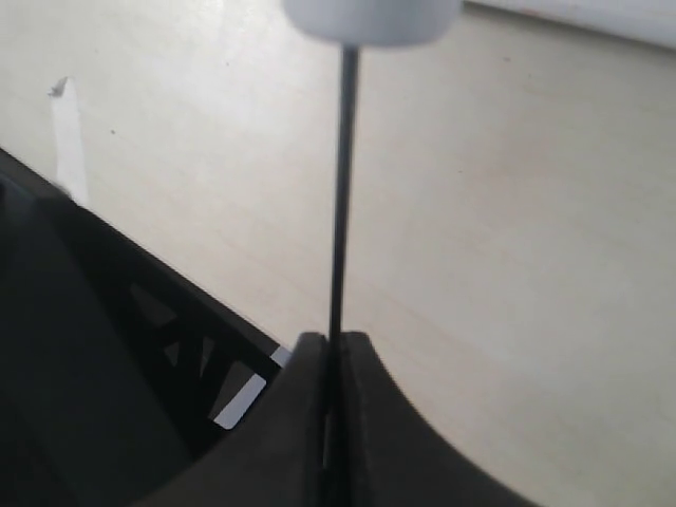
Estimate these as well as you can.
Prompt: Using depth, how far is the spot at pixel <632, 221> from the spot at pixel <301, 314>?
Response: Approx. 12.2 cm

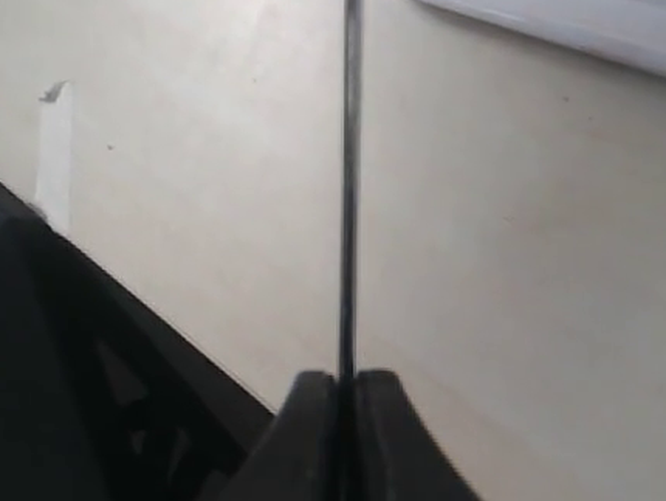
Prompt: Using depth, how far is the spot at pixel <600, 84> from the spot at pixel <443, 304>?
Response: Approx. 7.9 cm

